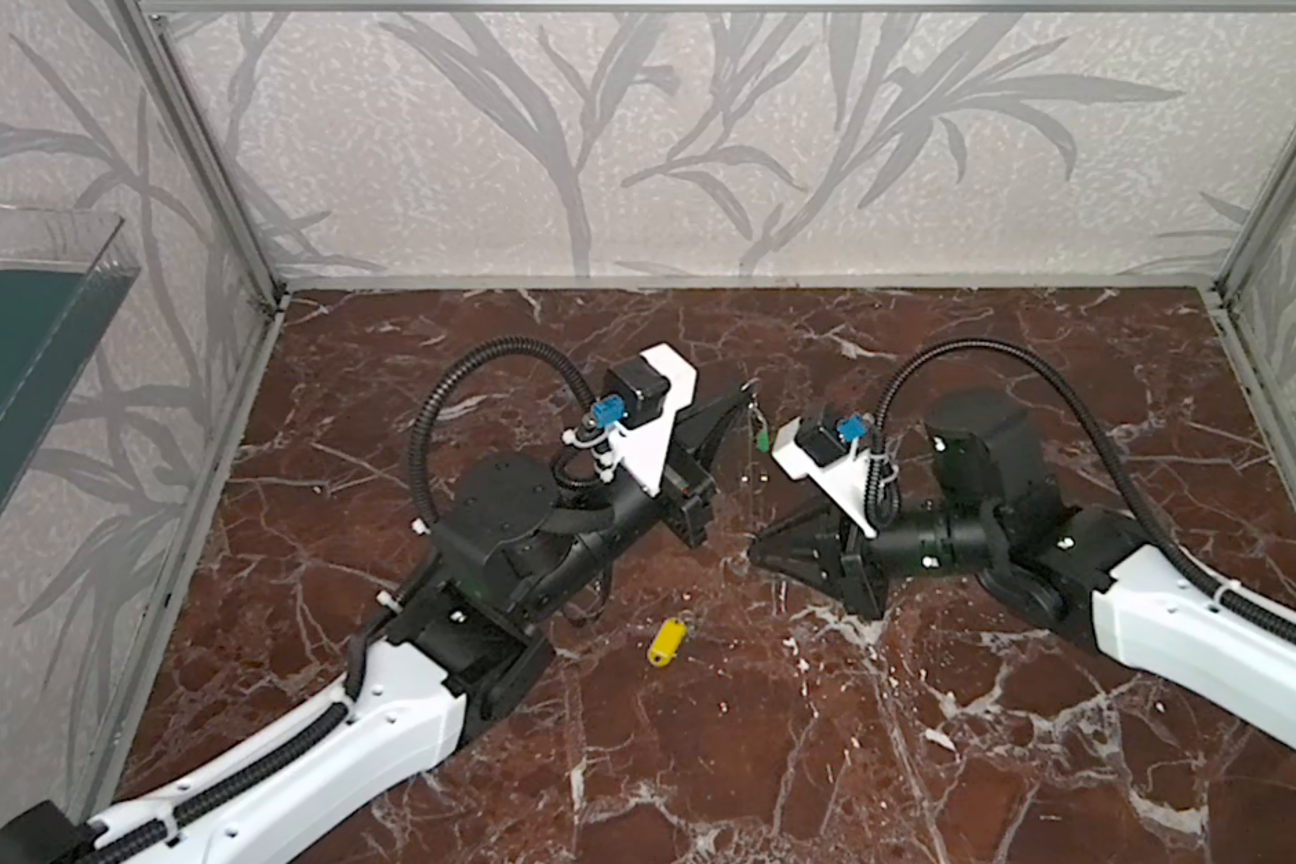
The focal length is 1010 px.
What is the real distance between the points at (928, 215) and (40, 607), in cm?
98.9
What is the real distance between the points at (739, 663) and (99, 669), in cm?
59.9
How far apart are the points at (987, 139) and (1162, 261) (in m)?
0.319
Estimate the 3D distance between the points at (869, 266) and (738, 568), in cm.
45.6
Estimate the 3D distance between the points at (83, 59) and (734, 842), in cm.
89.9
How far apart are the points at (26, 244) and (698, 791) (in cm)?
75.0
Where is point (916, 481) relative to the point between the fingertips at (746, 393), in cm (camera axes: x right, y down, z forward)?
11.7, 6.1, 0.0
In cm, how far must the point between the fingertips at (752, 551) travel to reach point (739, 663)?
21.0
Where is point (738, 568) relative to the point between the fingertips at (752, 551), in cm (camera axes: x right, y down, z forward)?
-0.3, 5.6, 22.8
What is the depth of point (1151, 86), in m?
1.082
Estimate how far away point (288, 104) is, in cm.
107.7
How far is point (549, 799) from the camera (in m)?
0.855
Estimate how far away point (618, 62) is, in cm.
105.0
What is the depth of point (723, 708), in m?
0.907
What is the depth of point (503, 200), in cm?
118.6
